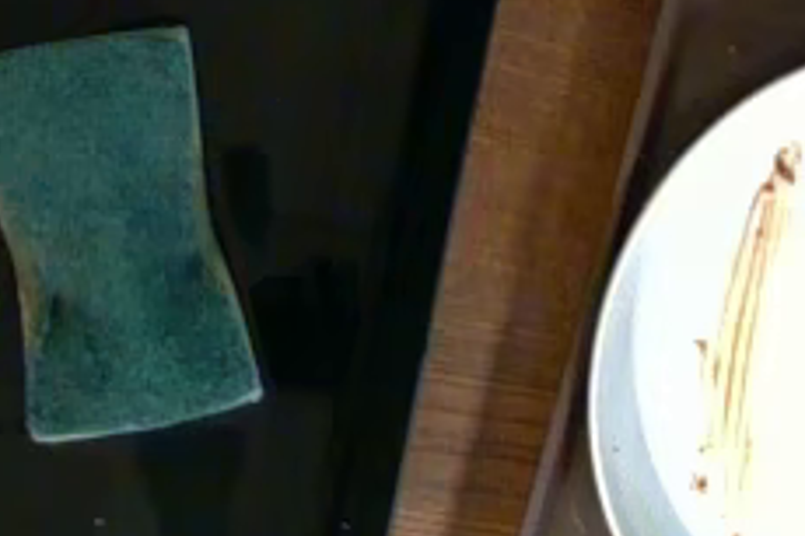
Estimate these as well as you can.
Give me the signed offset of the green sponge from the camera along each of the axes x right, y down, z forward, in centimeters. (-8.4, -3.9, 25.5)
